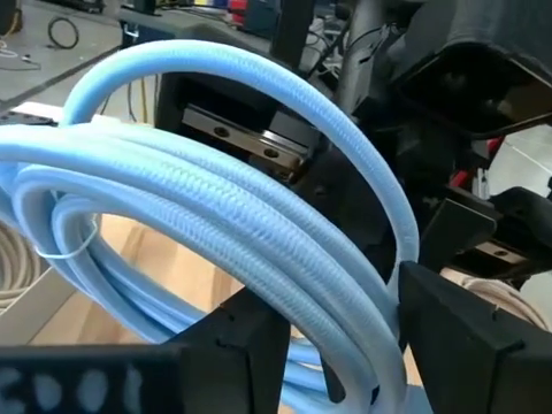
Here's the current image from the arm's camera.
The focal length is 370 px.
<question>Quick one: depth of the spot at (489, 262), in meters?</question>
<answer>~0.174 meters.</answer>
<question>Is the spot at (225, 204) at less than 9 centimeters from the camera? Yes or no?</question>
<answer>Yes.</answer>
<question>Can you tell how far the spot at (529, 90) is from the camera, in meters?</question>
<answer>~0.106 meters.</answer>
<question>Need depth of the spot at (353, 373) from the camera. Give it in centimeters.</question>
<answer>~8.8 centimeters.</answer>
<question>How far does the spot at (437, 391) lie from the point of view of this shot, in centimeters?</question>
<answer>~7.7 centimeters.</answer>
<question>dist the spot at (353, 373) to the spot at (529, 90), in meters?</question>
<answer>~0.097 meters.</answer>
